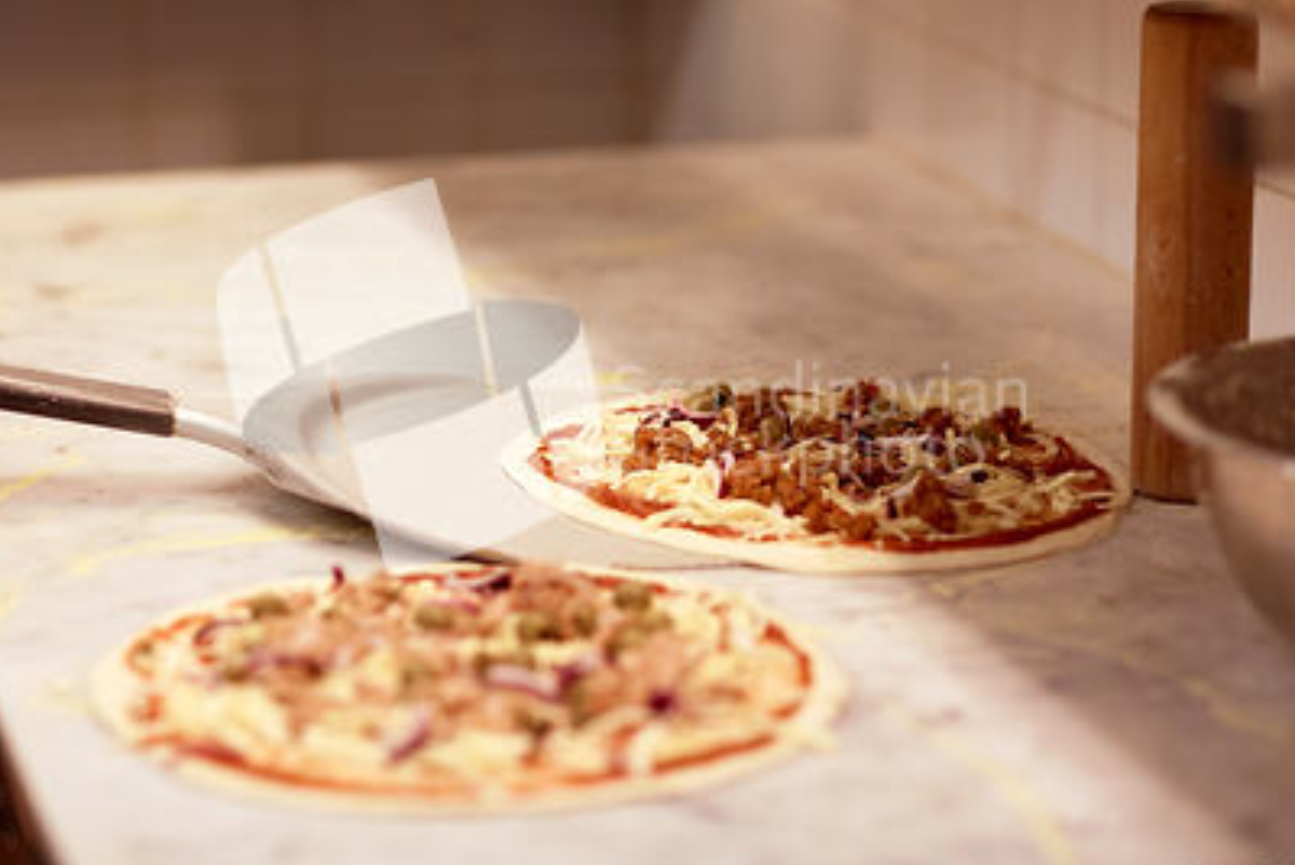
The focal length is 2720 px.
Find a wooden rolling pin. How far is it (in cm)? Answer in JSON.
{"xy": [1183, 218], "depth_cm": 128.9}
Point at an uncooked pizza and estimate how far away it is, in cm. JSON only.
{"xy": [471, 688], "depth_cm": 109.7}
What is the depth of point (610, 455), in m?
1.385
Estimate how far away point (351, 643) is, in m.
1.131
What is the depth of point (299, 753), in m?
1.072
